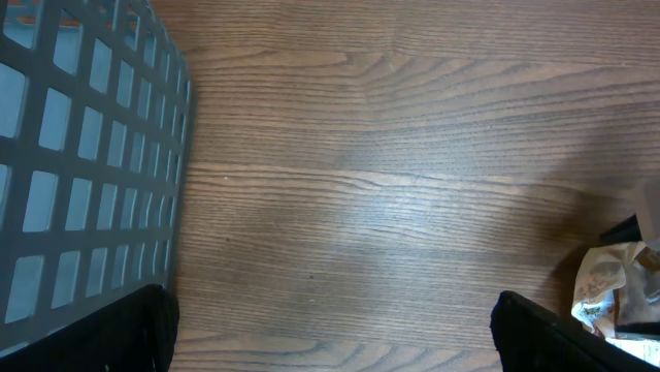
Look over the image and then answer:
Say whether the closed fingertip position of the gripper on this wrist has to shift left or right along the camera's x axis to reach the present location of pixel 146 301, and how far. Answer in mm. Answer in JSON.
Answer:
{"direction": "left", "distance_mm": 47}

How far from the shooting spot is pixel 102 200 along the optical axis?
18.7cm

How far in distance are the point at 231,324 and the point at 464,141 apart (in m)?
0.292

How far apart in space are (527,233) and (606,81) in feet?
0.587

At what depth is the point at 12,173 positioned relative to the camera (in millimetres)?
128

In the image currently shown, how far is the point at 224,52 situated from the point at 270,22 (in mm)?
59

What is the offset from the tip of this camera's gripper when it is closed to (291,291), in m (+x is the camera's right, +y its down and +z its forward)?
(-0.038, 0.067, 0.228)

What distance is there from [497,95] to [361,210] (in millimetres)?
182

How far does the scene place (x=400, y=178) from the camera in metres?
0.333

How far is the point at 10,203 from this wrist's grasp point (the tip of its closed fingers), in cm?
13.1

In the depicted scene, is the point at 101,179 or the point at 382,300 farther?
the point at 382,300

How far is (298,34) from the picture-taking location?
35.3 centimetres

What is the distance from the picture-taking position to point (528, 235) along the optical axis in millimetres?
324

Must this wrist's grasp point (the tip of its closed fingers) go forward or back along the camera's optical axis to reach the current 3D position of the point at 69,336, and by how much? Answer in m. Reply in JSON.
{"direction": "back", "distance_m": 0.031}

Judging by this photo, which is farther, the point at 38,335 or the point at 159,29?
the point at 159,29

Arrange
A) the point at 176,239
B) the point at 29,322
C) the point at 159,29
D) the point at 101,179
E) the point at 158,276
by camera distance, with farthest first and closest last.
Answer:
the point at 176,239, the point at 158,276, the point at 159,29, the point at 101,179, the point at 29,322

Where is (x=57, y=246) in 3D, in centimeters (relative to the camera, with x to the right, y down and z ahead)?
(-12.8, 2.8, 15.5)

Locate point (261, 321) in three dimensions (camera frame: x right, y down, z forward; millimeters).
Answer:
(-68, 129, 321)

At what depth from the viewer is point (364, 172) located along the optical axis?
0.334 meters

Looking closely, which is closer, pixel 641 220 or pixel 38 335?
pixel 38 335

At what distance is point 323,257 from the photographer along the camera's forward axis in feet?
1.070

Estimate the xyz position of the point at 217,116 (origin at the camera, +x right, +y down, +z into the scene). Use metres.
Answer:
(-0.118, -0.073, 0.344)

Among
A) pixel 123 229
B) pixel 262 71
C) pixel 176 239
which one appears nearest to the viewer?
pixel 123 229

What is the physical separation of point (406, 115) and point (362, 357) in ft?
0.786

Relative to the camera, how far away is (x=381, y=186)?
33.2 cm

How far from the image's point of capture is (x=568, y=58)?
343mm
